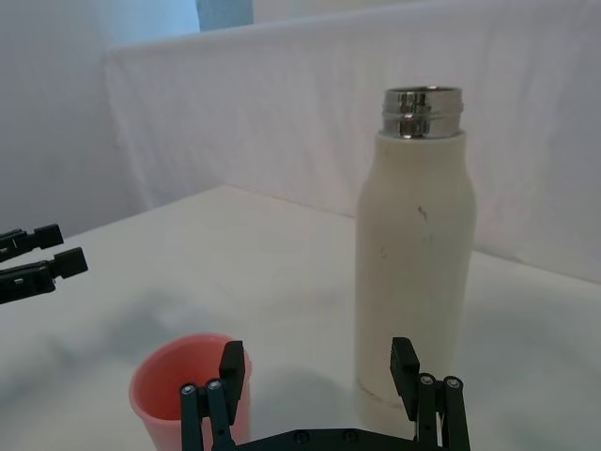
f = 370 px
(1) Where in the image do you see the thermos, and how far from the camera (in centimetres)? Write unknown for anything that's not in the picture.
Solution: (413,255), 19.7 cm
(2) How far apart, point to point, are the point at (69,15) and the point at (295,106) (centimetres)? Reply in plain English.
Solution: My estimate is 65.1 cm.
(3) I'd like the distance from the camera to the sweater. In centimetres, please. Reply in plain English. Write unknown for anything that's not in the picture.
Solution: unknown
